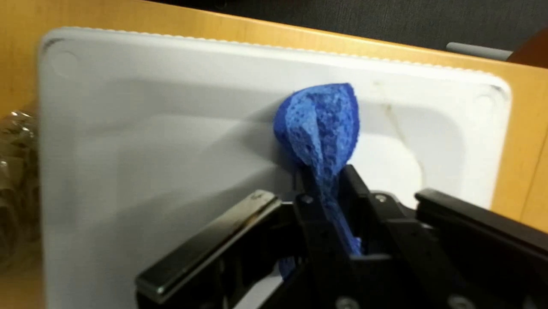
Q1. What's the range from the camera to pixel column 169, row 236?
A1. 19.2 centimetres

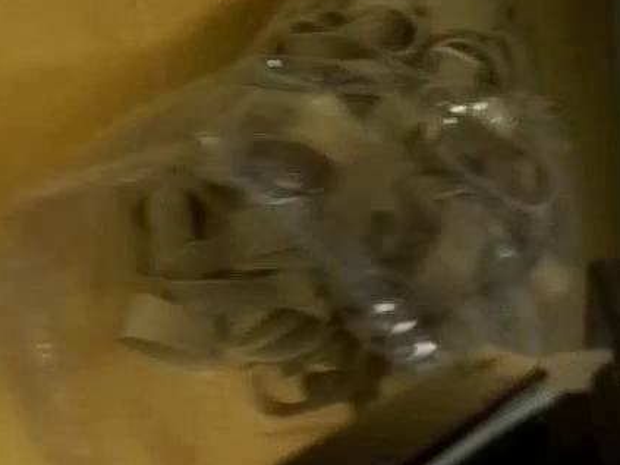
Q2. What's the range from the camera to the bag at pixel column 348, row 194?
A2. 26.7 centimetres

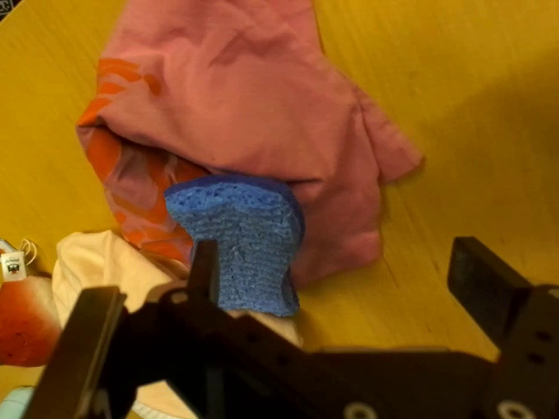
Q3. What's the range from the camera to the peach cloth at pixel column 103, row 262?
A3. 30.3 centimetres

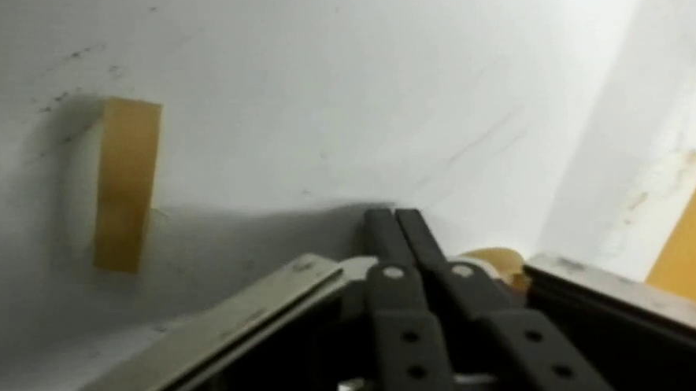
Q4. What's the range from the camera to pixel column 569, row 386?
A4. 8.6 centimetres

